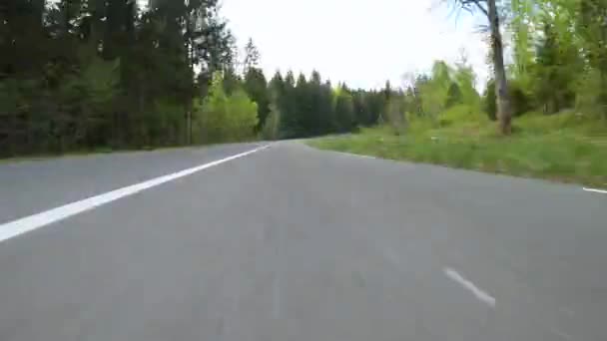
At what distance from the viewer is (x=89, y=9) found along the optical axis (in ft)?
122

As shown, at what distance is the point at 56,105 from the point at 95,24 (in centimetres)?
914

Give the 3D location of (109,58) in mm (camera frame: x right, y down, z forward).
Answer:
(-13662, -7902, 38500)

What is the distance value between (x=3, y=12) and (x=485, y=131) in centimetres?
2584

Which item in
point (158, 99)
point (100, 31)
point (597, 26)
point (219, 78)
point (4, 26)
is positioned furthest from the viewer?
point (219, 78)

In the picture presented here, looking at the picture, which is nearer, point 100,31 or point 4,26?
point 4,26

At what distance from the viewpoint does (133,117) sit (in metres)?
41.1

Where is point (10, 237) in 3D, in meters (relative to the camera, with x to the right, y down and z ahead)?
(-2.60, 0.60, 4.85)

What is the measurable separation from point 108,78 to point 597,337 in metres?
35.1

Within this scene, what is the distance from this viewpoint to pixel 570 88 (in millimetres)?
35938

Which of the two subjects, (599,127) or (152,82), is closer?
(599,127)

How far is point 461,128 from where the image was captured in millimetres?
39594

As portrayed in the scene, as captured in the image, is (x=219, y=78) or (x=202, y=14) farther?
(x=219, y=78)

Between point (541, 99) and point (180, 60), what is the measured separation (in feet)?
94.8

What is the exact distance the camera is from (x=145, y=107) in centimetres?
4275

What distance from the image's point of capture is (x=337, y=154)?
1032 inches

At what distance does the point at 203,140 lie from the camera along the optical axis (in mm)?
64812

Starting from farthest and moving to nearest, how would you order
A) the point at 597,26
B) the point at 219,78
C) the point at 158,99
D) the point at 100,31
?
the point at 219,78
the point at 158,99
the point at 100,31
the point at 597,26

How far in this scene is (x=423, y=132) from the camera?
44469 millimetres

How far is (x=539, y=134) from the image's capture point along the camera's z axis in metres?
24.7

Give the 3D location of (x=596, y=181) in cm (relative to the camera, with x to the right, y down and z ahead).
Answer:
(533, 21, 995)

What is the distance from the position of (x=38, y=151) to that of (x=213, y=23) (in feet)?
74.2

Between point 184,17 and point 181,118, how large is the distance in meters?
9.93
